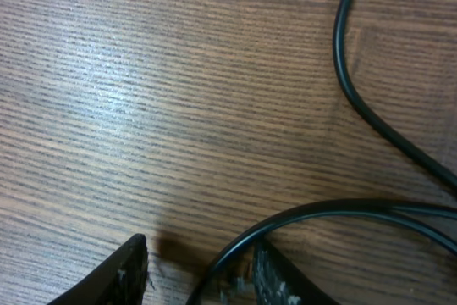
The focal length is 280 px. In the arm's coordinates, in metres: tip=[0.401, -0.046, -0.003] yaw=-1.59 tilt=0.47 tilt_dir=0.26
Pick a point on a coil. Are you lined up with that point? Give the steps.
Coil: at (338, 203)
Spot straight below the gripper: (203, 244)
Offset right in the image: about 0.047 m
Offset up in the image: about 0.017 m
Image right, in the arm's axes = (cos(yaw), sin(yaw)) = (cos(-1.59), sin(-1.59)) = (-0.019, -1.000)
Image up, in the arm's axes = (-sin(yaw), cos(yaw)) = (1.000, -0.019)
Move = offset right * image right + offset up * image up = 0.047 * (-0.019, -1.000) + 0.017 * (1.000, -0.019) = (0.016, -0.047) m
Goal = tip + move = (0.401, -0.046) + (0.016, -0.047) = (0.417, -0.093) m
Length of the move = sqrt(0.016^2 + (-0.047)^2) = 0.050 m
Lined up (within 0.02 m)? 0.050 >= 0.02, so no
